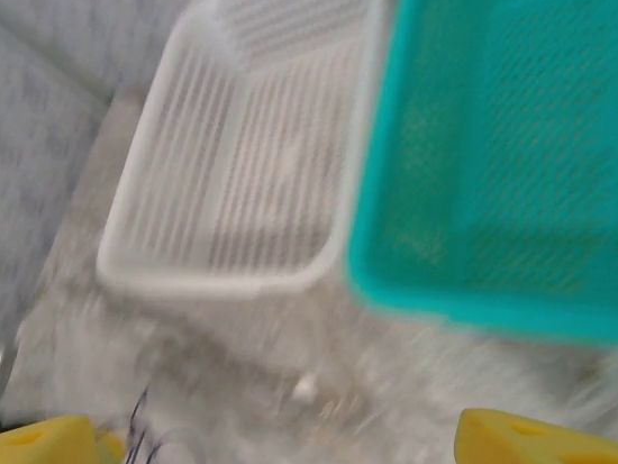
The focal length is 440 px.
the white basket seen at 235,198 L-R distance from jaws ... left by 1.5 in
the white basket seen at 235,198 depth value ... 19.3 in
remaining stroke from the gripper tips to the teal basket seen at 491,215 ... 9.6 in
